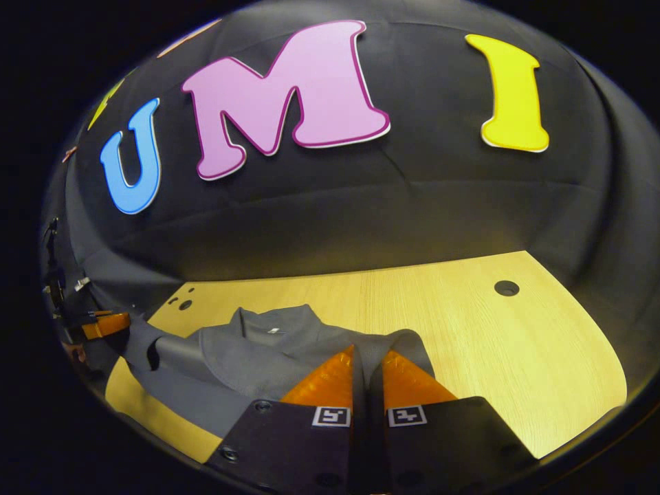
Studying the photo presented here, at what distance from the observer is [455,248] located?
1.349 ft

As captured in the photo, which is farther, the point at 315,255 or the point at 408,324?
the point at 315,255

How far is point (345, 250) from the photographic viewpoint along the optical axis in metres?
0.455

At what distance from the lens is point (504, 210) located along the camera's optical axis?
0.327 metres

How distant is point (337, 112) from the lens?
270mm

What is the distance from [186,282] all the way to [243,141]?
610 millimetres

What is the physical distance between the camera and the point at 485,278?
1.185 feet

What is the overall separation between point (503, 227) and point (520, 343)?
27.1 centimetres

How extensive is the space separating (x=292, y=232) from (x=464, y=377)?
409mm

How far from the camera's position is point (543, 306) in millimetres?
238

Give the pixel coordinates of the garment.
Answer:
(250, 357)

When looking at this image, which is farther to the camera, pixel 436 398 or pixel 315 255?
pixel 315 255

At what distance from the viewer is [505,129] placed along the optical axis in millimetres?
223

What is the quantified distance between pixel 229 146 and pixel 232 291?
0.416 m

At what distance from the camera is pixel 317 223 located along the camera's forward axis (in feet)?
1.356

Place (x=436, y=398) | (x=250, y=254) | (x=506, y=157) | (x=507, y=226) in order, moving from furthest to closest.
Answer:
1. (x=250, y=254)
2. (x=507, y=226)
3. (x=506, y=157)
4. (x=436, y=398)

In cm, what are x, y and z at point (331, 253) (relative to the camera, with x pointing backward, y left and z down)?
(-46.5, -0.3, 1.4)

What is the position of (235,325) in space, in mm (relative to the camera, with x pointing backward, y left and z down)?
(-402, 200, 178)
